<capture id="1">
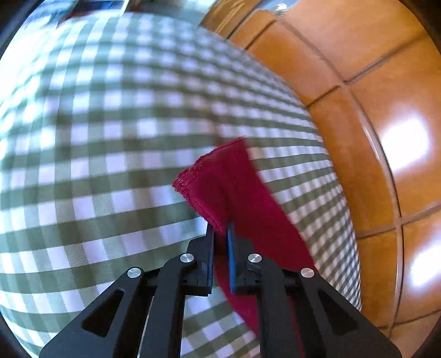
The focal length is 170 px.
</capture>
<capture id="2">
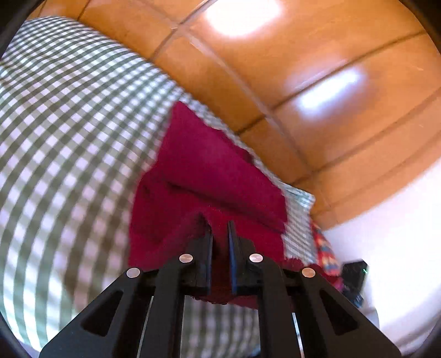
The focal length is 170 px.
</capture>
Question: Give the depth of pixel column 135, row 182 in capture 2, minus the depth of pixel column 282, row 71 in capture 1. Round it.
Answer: -9 inches.

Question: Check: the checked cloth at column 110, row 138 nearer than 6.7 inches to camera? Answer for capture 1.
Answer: Yes.

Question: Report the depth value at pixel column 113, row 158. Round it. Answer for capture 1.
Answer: About 4 inches.

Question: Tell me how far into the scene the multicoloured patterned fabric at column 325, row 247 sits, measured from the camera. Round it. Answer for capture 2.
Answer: About 28 inches.

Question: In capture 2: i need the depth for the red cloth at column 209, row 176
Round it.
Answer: About 12 inches.

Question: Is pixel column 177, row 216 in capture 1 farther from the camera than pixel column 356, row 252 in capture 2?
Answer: No.

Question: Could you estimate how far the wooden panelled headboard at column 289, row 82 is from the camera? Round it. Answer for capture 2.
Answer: About 17 inches.

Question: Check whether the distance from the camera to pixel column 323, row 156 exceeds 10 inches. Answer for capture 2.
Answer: Yes.

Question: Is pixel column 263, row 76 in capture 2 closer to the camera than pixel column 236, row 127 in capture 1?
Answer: No.

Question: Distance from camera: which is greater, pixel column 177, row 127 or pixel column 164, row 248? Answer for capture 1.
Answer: Pixel column 177, row 127.

